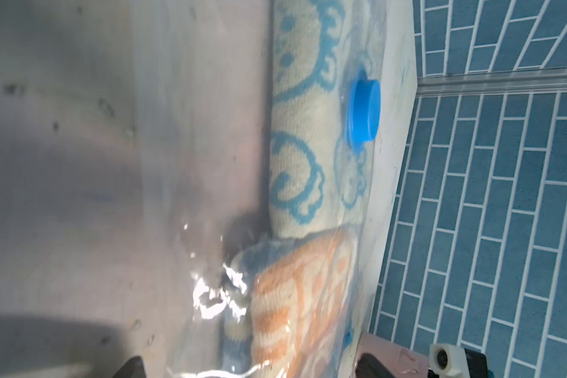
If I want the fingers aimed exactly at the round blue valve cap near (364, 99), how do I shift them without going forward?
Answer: Right 6.9 cm and up 6.5 cm
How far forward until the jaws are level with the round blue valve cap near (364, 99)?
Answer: 11.2 cm
